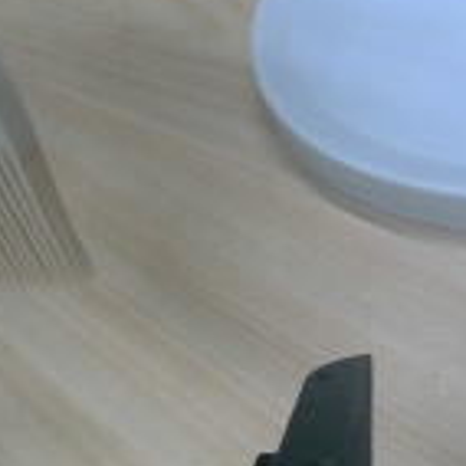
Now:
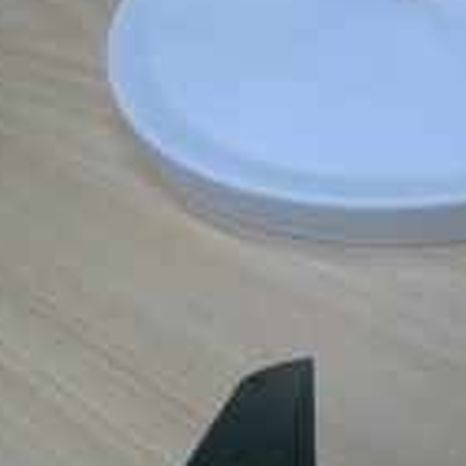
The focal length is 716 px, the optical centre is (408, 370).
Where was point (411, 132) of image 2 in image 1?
out of view
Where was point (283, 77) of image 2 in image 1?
[424, 69]
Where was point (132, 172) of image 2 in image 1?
[281, 166]
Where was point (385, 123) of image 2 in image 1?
out of view
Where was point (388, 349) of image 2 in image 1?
out of view
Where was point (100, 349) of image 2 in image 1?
[266, 337]
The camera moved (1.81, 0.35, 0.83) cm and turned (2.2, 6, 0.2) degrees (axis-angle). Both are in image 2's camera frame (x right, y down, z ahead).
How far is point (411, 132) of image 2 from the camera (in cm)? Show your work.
Match in image 1: out of view, so can't triangulate
Estimated depth ≈ 18.3 cm
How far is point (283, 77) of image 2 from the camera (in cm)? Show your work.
Match in image 1: (424, 69)
Lens distortion: small
With the camera's turn undone = (424, 69) rotated by (-2.2, -6, -0.2) degrees = (348, 100)
Disparity in x = 348 - 283 = 65 px
Pixels from centre = 348 - 408 = -60 px
Depth = (focal length * move right - pixels from centre * move ahead) / disparity = (716 * 1.81 - (-60) * 0.83) / 65 = (1295.96 - (-49.8)) / 65 = 1345.76 / 65 = 20.7 cm
